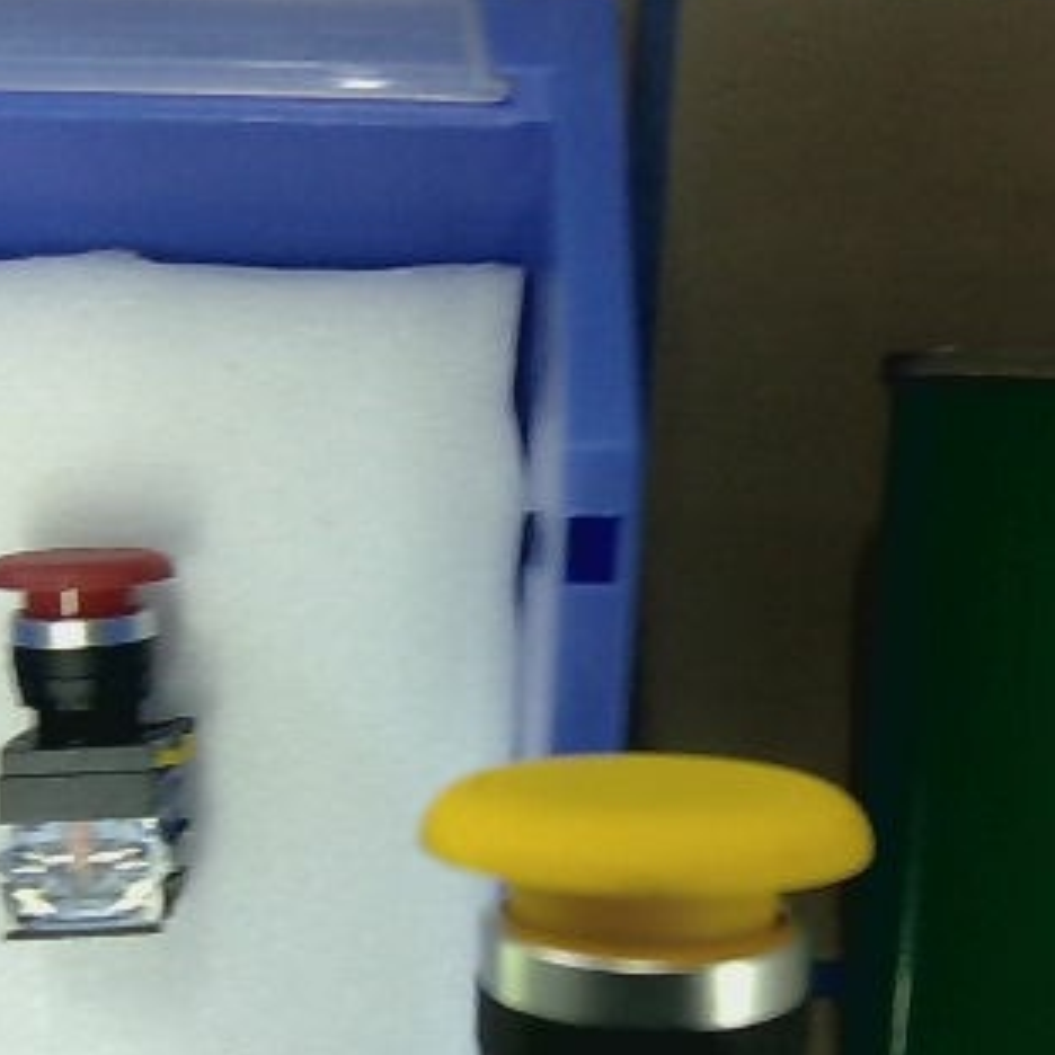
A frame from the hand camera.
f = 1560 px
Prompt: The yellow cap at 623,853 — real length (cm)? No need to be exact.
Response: 4 cm end to end.

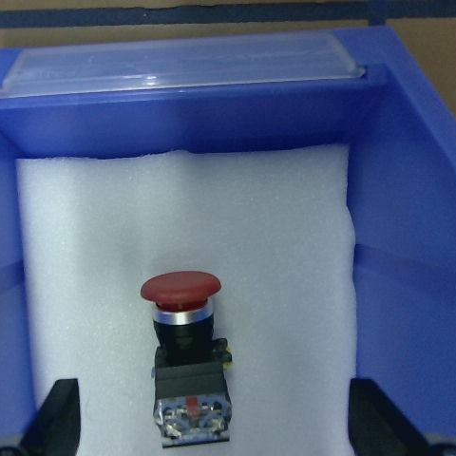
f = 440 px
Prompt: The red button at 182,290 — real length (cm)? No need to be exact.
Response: 4 cm end to end.

